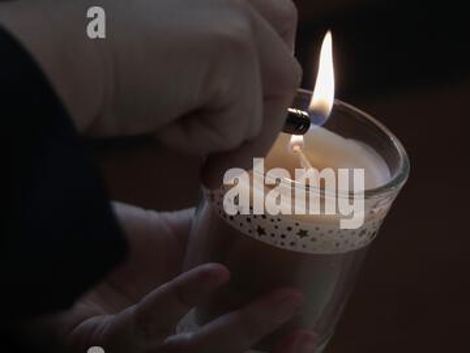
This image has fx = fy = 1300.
(1) Longest visible extent of the flame at x=324, y=84?
Solution: I'd say 0.034 m.
(2) How far away from the viewer does the white wax sit?
Solution: Somewhere near 0.476 m.
